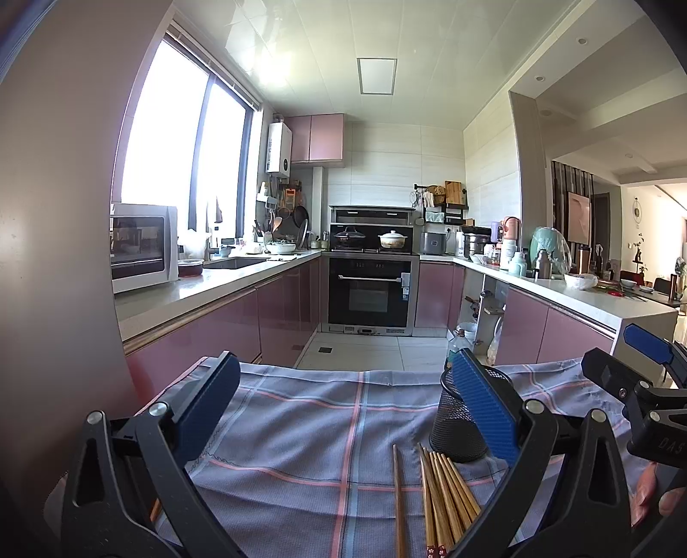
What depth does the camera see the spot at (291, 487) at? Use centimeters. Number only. 20.5
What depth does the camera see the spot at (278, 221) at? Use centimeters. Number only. 239.2
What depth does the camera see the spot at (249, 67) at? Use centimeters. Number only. 149.8
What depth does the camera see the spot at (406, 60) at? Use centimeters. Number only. 142.2
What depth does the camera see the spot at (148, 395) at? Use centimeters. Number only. 42.8
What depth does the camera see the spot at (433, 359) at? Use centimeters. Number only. 202.1
